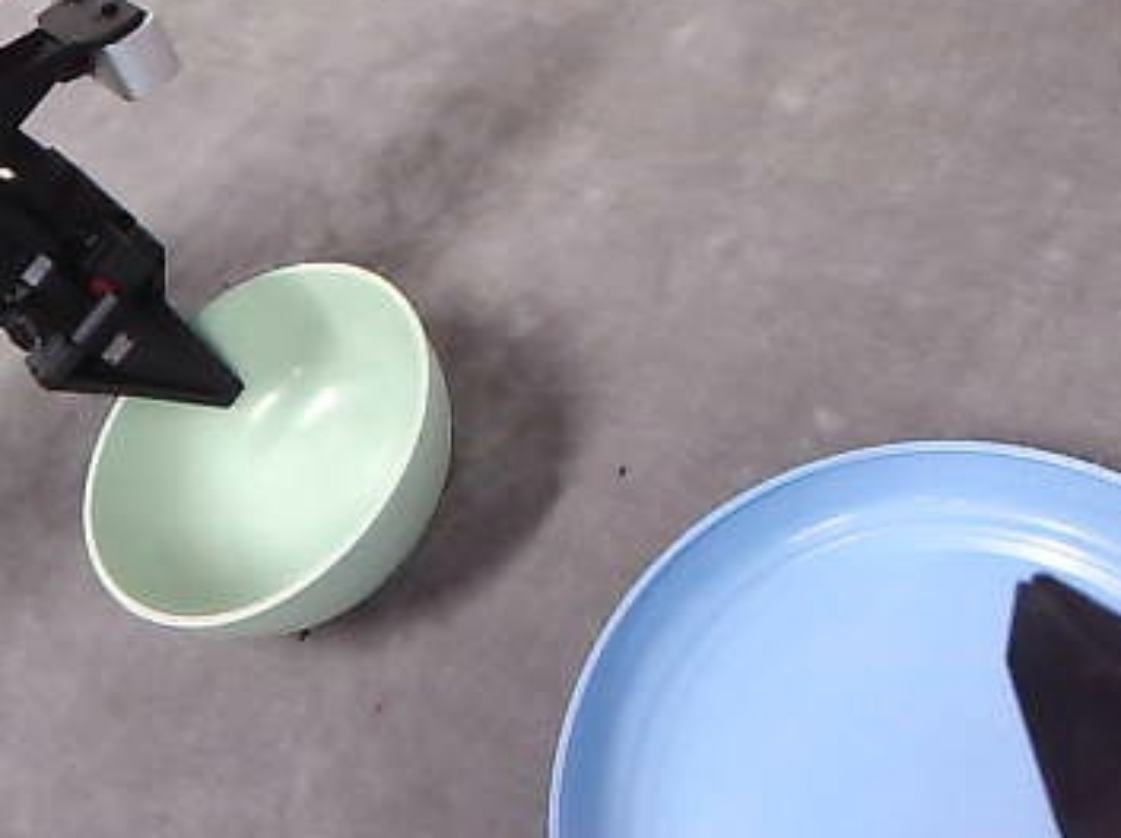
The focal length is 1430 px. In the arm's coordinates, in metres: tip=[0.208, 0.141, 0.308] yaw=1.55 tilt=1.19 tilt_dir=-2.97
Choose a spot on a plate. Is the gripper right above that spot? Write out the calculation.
Plate: pixel (871, 795)
Going straight down, the gripper lands: below the picture
Gap right in the picture ≈ -0.013 m
Gap up in the picture ≈ 0.106 m
Picture right, in the arm's axes = (cos(yaw), sin(yaw)) = (cos(1.55), sin(1.55)) = (0.021, 1.000)
Picture up, in the arm's axes = (-sin(yaw), cos(yaw)) = (-1.000, 0.021)
Move = gap right × picture right + gap up × picture up = -0.013 × (0.021, 1.000) + 0.106 × (-1.000, 0.021) = (-0.106, -0.011) m
New position = tip + move = (0.208, 0.141) + (-0.106, -0.011) = (0.102, 0.130) m
Length of the move = √((-0.106)² + (-0.011)²) = 0.107 m
Lined up (within 0.02 m)? 0.107 ≥ 0.02, so no
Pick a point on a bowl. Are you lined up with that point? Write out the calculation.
Bowl: pixel (296, 477)
Going straight down, the gripper lands: below the picture
Gap right in the picture ≈ -0.192 m
Gap up in the picture ≈ 0.249 m
Picture right, in the arm's axes = (cos(yaw), sin(yaw)) = (cos(1.55), sin(1.55)) = (0.021, 1.000)
Picture up, in the arm's axes = (-sin(yaw), cos(yaw)) = (-1.000, 0.021)
Move = gap right × picture right + gap up × picture up = -0.192 × (0.021, 1.000) + 0.249 × (-1.000, 0.021) = (-0.253, -0.187) m
New position = tip + move = (0.208, 0.141) + (-0.253, -0.187) = (-0.045, -0.046) m
Length of the move = √((-0.253)² + (-0.187)²) = 0.315 m
Lined up (within 0.02 m)? 0.315 ≥ 0.02, so no
